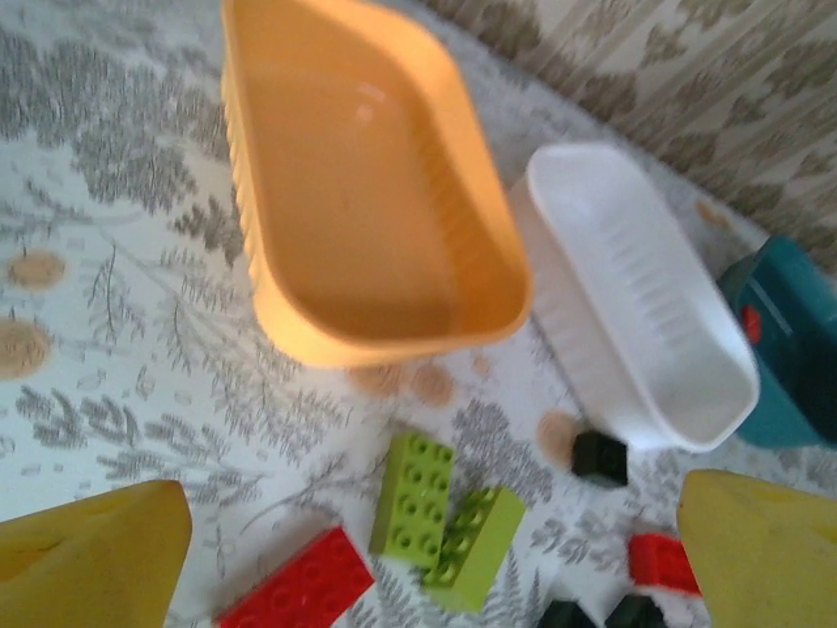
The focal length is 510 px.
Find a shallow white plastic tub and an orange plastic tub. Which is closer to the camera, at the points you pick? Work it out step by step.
Shallow white plastic tub: pixel (651, 349), depth ~ 45.4 cm
Orange plastic tub: pixel (385, 249), depth ~ 34.1 cm
Comparison: 34.1 < 45.4
Answer: orange plastic tub
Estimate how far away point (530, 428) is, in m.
0.350
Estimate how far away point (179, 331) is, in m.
0.256
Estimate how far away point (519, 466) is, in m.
0.332
